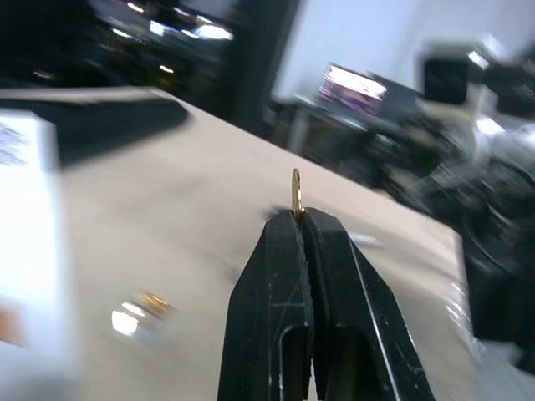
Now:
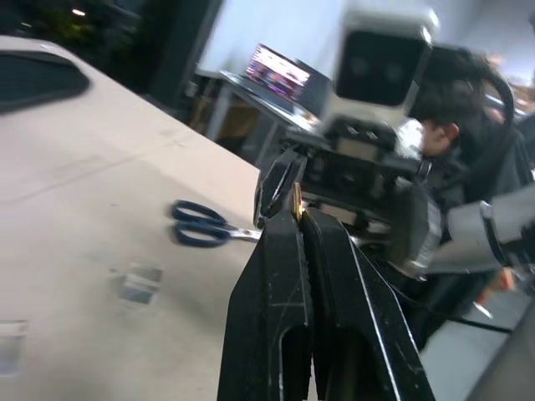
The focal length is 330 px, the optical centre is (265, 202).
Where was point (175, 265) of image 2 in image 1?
hidden
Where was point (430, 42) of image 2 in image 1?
moved
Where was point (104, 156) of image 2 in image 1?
[207, 173]
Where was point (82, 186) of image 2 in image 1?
[192, 197]
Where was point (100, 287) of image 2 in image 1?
[217, 276]
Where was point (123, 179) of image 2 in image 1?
[224, 190]
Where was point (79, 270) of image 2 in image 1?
[199, 262]
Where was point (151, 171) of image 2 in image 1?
[246, 183]
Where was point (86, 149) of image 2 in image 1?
[192, 168]
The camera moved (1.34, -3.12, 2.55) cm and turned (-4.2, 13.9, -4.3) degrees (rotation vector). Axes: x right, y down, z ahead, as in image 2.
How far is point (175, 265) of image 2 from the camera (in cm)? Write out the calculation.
Same point in image 1: hidden, so can't triangulate
Estimated depth ≈ 34.7 cm
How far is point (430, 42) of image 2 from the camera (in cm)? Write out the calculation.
Same point in image 1: it moved, so can't triangulate
Estimated depth ≈ 14.8 cm
